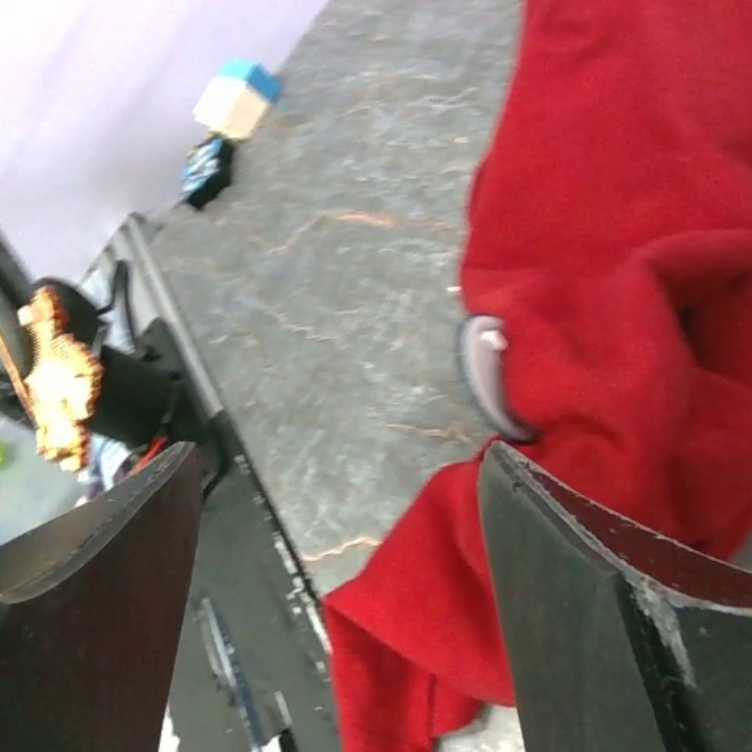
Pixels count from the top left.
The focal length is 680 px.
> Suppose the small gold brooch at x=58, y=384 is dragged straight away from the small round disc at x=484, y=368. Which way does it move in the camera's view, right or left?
Left.
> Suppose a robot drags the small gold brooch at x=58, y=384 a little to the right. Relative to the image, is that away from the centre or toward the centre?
Toward the centre.
